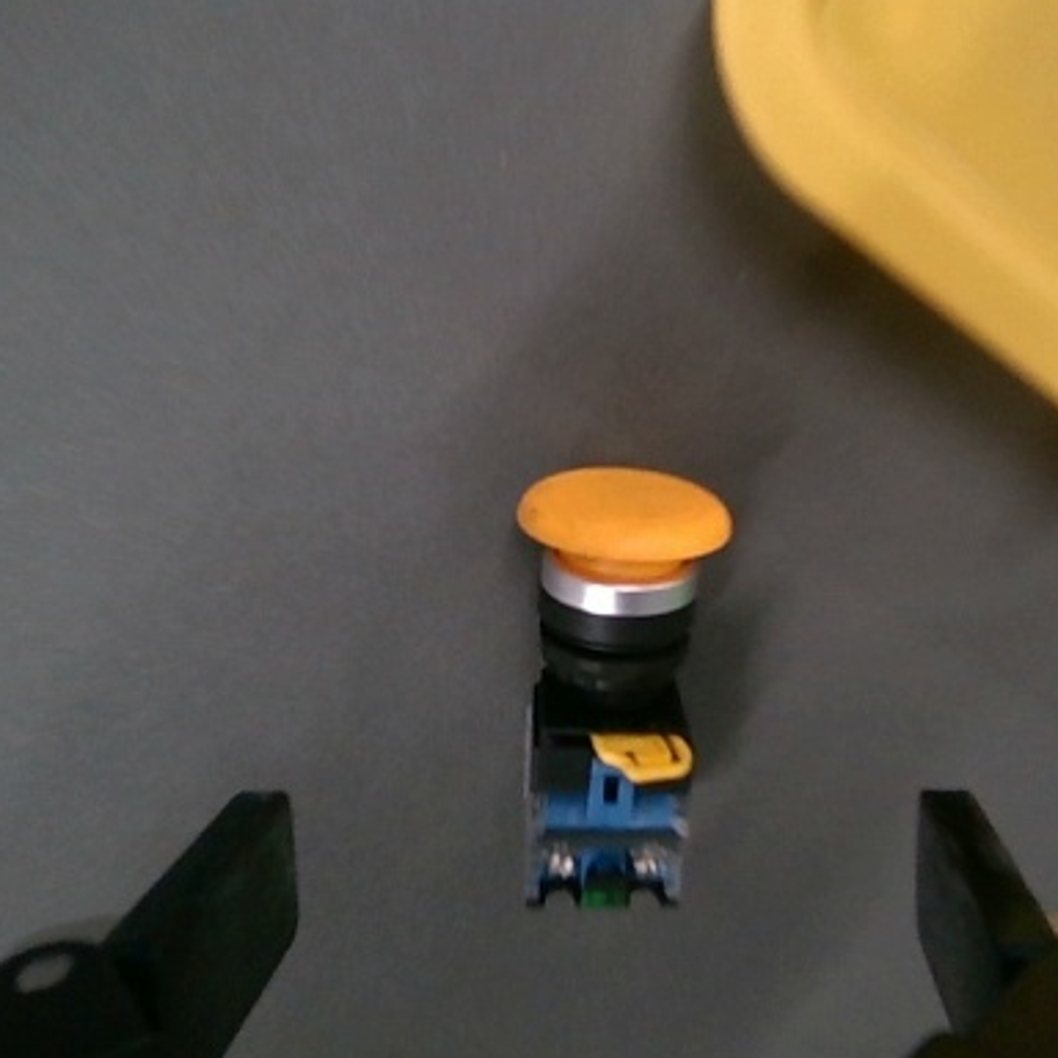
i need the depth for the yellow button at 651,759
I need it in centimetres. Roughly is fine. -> approximately 19 cm
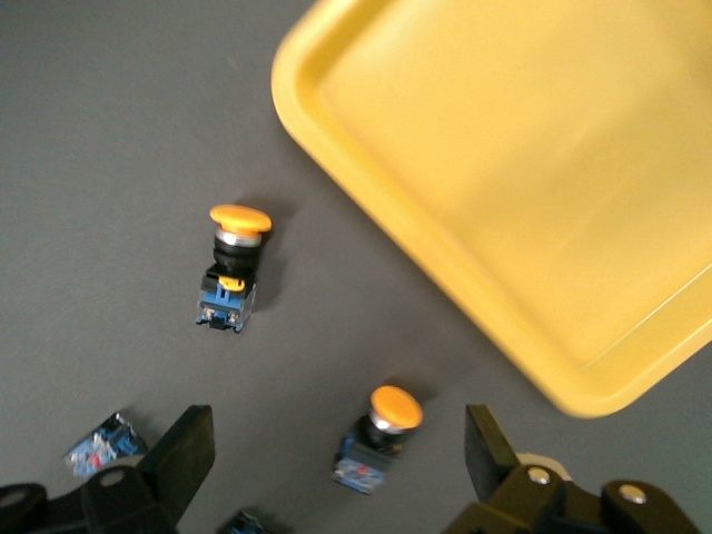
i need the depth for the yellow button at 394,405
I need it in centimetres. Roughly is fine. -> approximately 31 cm
